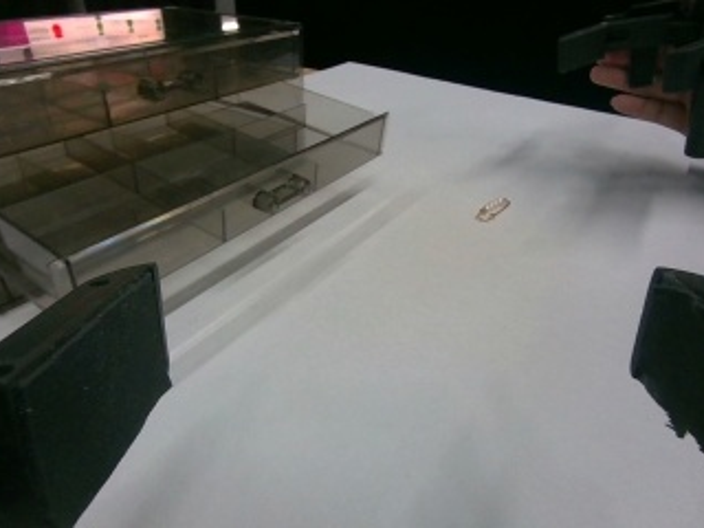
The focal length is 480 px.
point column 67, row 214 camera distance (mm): 230
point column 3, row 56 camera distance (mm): 284
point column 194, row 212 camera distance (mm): 207
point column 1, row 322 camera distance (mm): 225
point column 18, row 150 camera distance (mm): 211
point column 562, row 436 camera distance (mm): 188
